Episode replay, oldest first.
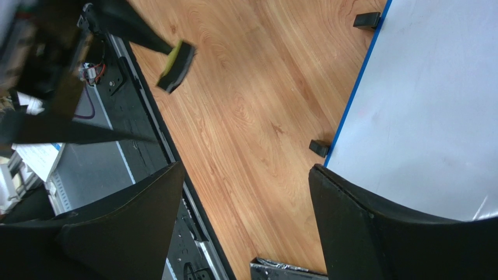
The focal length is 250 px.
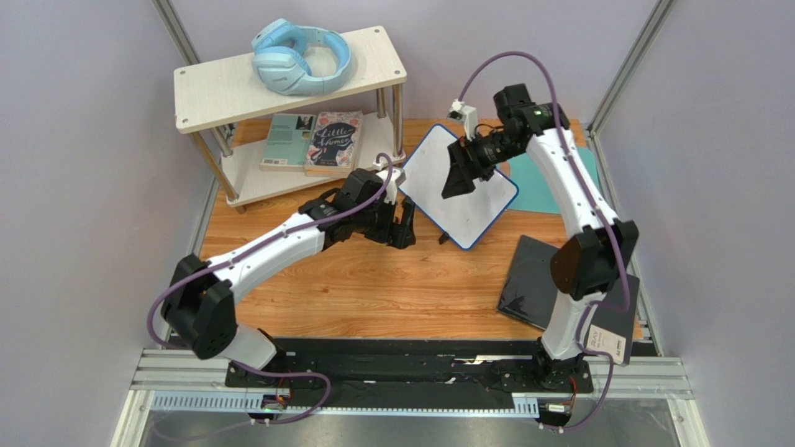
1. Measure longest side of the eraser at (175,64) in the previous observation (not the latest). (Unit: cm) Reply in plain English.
That's around 5.3 cm.
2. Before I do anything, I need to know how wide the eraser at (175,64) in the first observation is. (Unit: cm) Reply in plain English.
Just about 2.0 cm.
